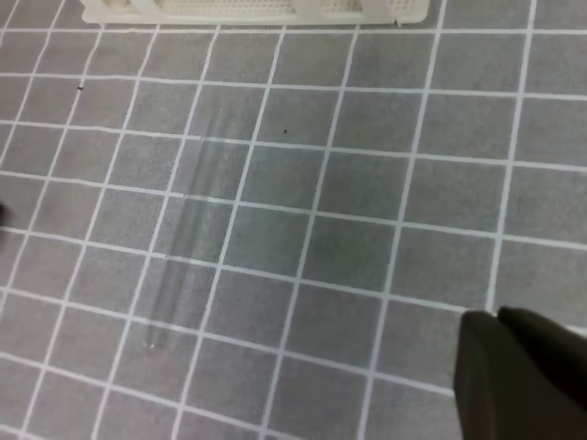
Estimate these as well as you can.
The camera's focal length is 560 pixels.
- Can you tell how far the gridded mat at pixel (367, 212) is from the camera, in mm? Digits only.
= 296
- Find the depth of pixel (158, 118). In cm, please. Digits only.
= 36.1
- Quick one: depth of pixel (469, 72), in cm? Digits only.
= 30.2
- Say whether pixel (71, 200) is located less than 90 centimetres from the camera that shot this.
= Yes
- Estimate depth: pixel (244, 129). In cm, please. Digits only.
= 33.7
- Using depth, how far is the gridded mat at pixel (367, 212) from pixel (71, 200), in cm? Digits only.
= 19.3
